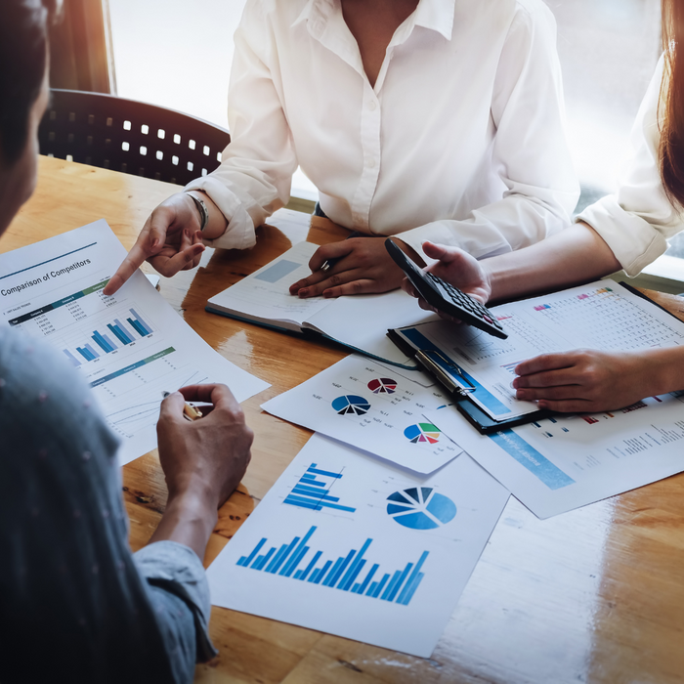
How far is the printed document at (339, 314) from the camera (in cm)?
95.0
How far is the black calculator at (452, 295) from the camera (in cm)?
83.3
